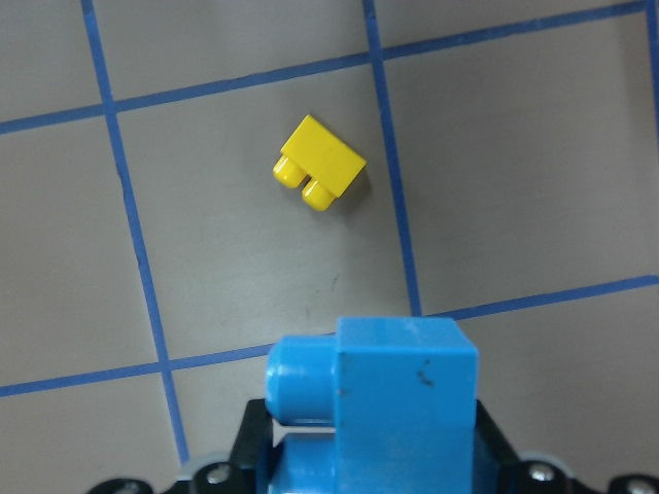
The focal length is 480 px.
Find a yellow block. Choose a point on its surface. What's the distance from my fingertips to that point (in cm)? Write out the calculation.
Where the fingertips would meet: pixel (369, 420), depth ≈ 16.0 cm
Yellow block: pixel (312, 151), depth ≈ 41.1 cm
Ahead = object depth - fingertip depth = 41.1 - 16.0 = 25.1 cm
Right of the fingertips ≈ -2.9 cm
Down from the fingertips ≈ -14.1 cm
Total distance = √(ahead² + right² + down²) = √(25.1² + (-2.9)² + (-14.1)²) = 28.9 cm
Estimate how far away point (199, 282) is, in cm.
44.6
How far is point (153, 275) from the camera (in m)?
0.445
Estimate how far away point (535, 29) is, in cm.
42.4
